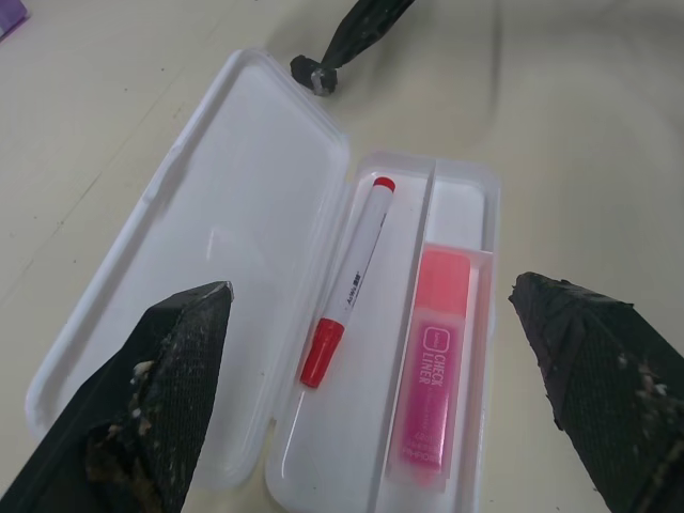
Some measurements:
How much distance separates the camera from point (496,41)? Round it.

around 34 centimetres

How much distance lies between point (358,111) and point (436,187), point to point? Round it.

around 9 centimetres

Compare the depth of point (436,187) and point (412,495). Which is farther?

point (436,187)

Estimate how far from the lens point (468,483) is. Round it.

around 18 centimetres

Along the viewing direction, how far away is point (201,59)? Round it.

around 35 centimetres

Compute the depth of point (388,177) in camera coordinates. Round it.

around 26 centimetres

